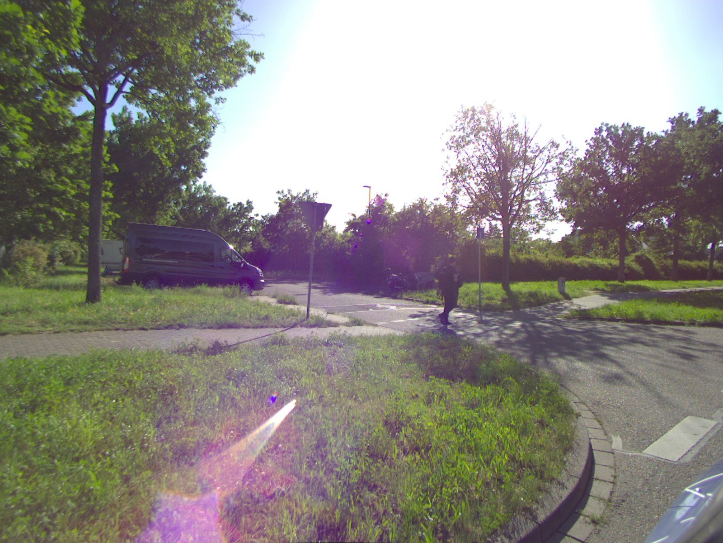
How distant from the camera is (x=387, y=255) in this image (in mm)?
30237

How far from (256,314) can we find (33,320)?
4.25 metres

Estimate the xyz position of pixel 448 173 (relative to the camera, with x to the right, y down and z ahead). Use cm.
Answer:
(413, -447, 2148)

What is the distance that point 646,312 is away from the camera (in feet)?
44.9

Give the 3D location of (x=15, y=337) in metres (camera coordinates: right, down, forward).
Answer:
(-5.06, 0.93, 6.32)

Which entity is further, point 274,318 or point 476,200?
point 476,200

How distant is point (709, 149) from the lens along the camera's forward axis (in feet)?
68.8

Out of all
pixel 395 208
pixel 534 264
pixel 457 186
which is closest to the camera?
pixel 457 186

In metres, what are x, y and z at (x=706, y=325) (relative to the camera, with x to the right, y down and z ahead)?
(9.23, 1.39, 12.51)

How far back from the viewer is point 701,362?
7.55m

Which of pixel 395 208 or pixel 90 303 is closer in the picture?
pixel 90 303

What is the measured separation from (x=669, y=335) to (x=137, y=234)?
17.1 metres

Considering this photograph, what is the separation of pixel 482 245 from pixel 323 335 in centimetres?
2851

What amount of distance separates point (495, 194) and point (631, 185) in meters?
9.84

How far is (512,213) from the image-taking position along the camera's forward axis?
861 inches

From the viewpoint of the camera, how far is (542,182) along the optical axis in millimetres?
24046

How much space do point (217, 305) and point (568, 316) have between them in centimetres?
1047

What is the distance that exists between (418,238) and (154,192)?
18772 millimetres

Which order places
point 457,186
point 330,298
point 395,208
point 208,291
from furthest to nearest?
point 395,208, point 457,186, point 330,298, point 208,291

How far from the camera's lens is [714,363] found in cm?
748

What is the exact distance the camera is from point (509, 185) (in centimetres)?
2180

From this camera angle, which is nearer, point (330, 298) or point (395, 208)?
point (330, 298)

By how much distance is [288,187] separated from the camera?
3727 centimetres
